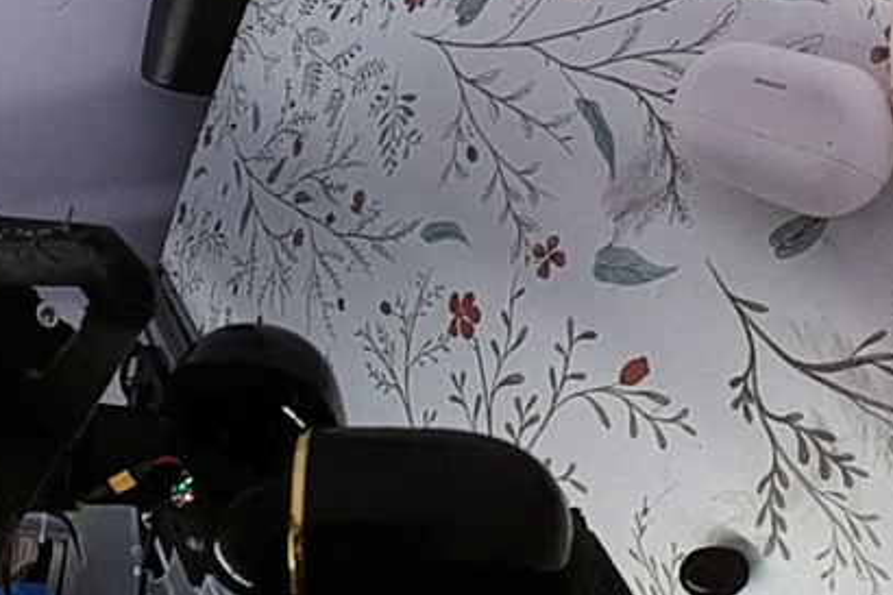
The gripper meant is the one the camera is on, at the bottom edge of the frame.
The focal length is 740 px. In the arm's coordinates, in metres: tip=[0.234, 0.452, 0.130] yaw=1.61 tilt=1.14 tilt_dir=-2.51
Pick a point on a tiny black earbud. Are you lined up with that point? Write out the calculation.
Tiny black earbud: at (713, 574)
Going straight down, the gripper lands at: (796, 503)
Offset right in the picture ~ -0.022 m
Offset up in the picture ~ -0.016 m
Picture right, in the arm's axes = (cos(yaw), sin(yaw)) = (cos(1.61), sin(1.61)) = (-0.039, 0.999)
Picture up, in the arm's axes = (-sin(yaw), cos(yaw)) = (-0.999, -0.039)
Move = offset right * picture right + offset up * picture up = -0.022 * (-0.039, 0.999) + (-0.016) * (-0.999, -0.039) = (0.017, -0.021) m
New position = tip + move = (0.234, 0.452) + (0.017, -0.021) = (0.251, 0.431) m
Length of the move = sqrt(0.017**2 + (-0.021)**2) = 0.027 m
Lined up (within 0.02 m)? 0.027 >= 0.02, so no
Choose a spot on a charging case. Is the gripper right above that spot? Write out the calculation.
Charging case: at (791, 127)
Going straight down, the gripper lands at: (796, 503)
Offset right in the picture ~ 0.025 m
Offset up in the picture ~ 0.088 m
Picture right, in the arm's axes = (cos(yaw), sin(yaw)) = (cos(1.61), sin(1.61)) = (-0.039, 0.999)
Picture up, in the arm's axes = (-sin(yaw), cos(yaw)) = (-0.999, -0.039)
Move = offset right * picture right + offset up * picture up = 0.025 * (-0.039, 0.999) + 0.088 * (-0.999, -0.039) = (-0.089, 0.022) m
New position = tip + move = (0.234, 0.452) + (-0.089, 0.022) = (0.145, 0.474) m
Length of the move = sqrt((-0.089)**2 + 0.022**2) = 0.092 m
Lined up (within 0.02 m)? 0.092 >= 0.02, so no
